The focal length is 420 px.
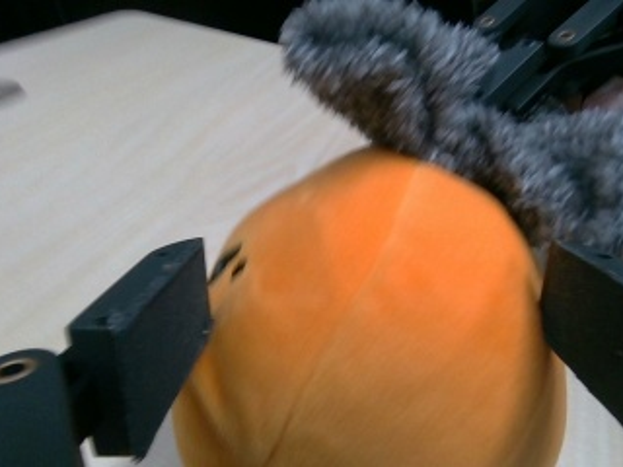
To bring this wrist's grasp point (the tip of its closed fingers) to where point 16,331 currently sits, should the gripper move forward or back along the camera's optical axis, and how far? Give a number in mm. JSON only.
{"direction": "forward", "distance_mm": 96}

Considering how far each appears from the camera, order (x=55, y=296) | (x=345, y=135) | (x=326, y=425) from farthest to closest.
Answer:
(x=345, y=135) → (x=55, y=296) → (x=326, y=425)

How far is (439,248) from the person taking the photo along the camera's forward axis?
10.2 cm

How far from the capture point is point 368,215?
4.12 inches

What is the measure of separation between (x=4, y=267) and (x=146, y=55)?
30.6 cm

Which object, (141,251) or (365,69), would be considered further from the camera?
(141,251)

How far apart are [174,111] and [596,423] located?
1.196ft

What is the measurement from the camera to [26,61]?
0.44 meters

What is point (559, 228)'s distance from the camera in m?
0.11

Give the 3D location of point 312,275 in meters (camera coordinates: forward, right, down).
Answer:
(0.104, 0.000, 0.010)

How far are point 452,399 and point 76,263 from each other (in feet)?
0.74

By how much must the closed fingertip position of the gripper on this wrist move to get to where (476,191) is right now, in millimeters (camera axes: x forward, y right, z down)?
(3, 30, -19)

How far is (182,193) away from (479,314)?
0.795 ft

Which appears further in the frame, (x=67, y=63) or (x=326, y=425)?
(x=67, y=63)

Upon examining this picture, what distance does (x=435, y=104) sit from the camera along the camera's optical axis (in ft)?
0.37

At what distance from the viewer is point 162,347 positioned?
0.244ft

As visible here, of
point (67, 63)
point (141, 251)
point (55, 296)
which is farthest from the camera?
point (67, 63)

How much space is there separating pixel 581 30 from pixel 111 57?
45.6 cm

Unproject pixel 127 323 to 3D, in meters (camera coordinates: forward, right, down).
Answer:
(0.064, -0.027, 0.013)

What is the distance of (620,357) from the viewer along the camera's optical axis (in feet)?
0.23

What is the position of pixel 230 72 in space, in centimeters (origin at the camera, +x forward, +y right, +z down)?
(43.8, -8.2, -16.5)

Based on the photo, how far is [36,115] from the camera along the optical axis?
358mm

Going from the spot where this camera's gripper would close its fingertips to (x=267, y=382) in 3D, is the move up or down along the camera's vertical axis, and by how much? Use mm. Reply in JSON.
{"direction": "down", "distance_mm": 28}

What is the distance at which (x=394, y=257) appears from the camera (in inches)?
3.90

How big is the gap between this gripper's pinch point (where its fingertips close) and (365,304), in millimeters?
19

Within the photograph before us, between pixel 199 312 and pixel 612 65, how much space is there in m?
0.15

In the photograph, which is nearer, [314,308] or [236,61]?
[314,308]
